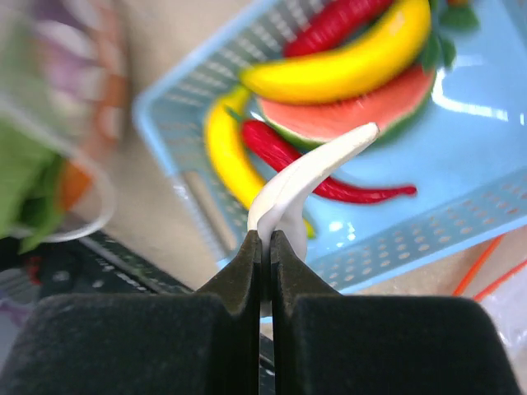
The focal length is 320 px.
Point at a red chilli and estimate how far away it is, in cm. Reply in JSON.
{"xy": [262, 140], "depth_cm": 28.0}
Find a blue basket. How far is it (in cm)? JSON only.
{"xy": [464, 152], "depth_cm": 27.0}
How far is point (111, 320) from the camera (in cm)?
3.3
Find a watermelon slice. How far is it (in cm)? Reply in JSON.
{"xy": [308, 127], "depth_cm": 27.0}
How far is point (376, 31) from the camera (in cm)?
23.5
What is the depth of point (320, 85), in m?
0.253
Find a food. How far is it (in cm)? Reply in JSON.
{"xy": [348, 72], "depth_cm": 24.2}
